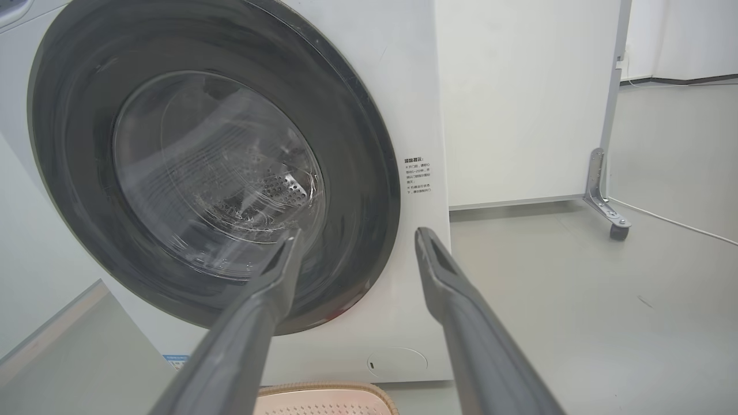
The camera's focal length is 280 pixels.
Question: The spot at pixel <68, 75> and the spot at pixel <142, 243>: which is further from the camera?
Answer: the spot at pixel <142, 243>

Question: Between the spot at pixel <91, 243> and the spot at pixel <382, 75>, which is further from where the shot was taken?
Answer: the spot at pixel <91, 243>

Question: Need to know the nearer one: the spot at pixel <74, 29> or the spot at pixel <152, 114>.
Answer: the spot at pixel <74, 29>

